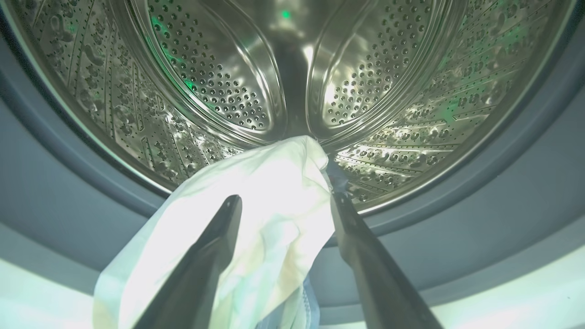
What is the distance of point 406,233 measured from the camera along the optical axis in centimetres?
16.6

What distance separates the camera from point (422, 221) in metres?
0.16
